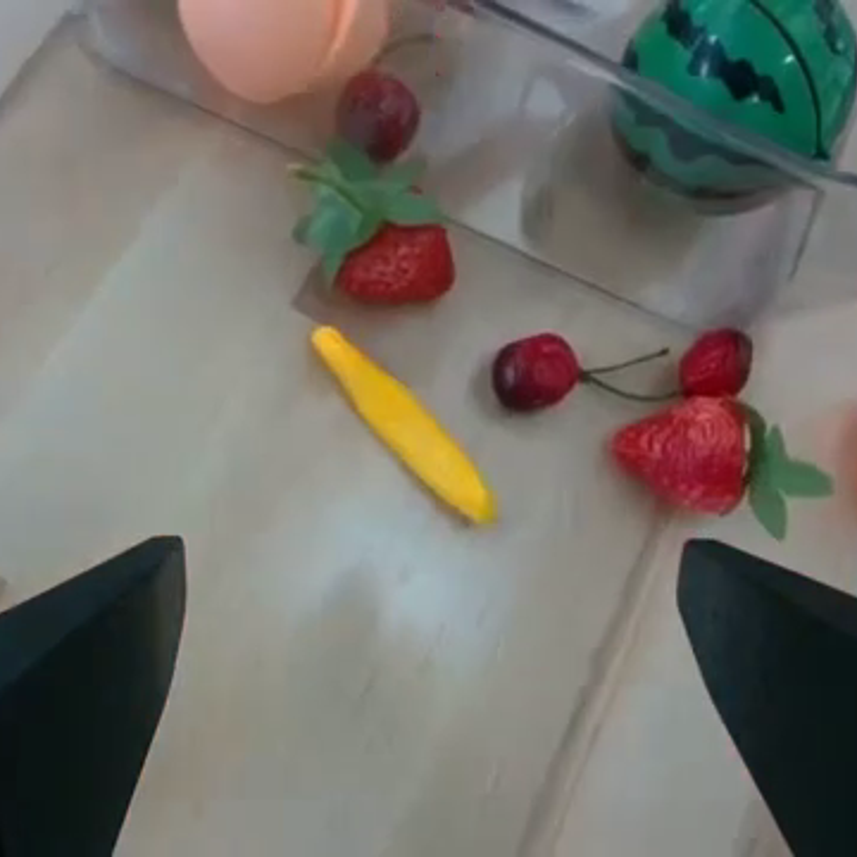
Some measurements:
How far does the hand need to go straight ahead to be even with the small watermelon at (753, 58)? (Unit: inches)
4.3
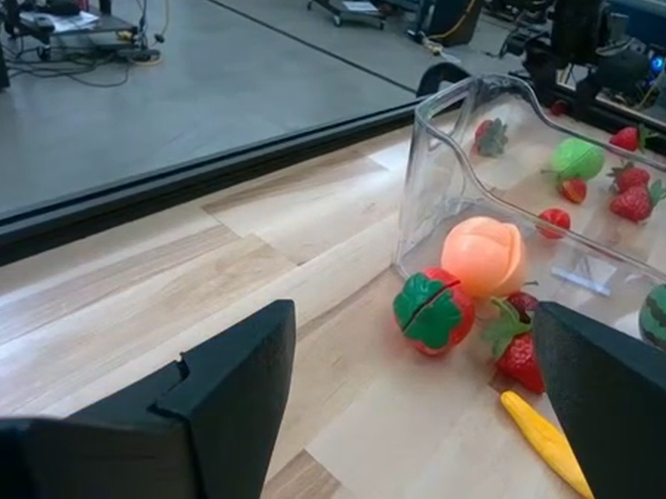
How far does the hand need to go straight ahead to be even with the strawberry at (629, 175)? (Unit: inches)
13.1
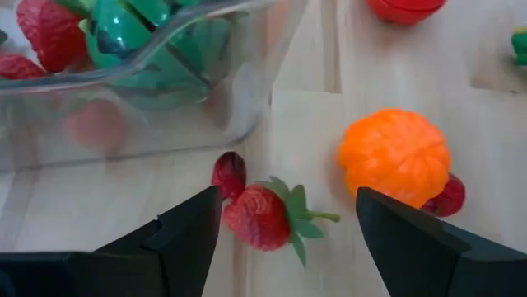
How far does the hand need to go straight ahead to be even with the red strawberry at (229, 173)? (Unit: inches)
0.9
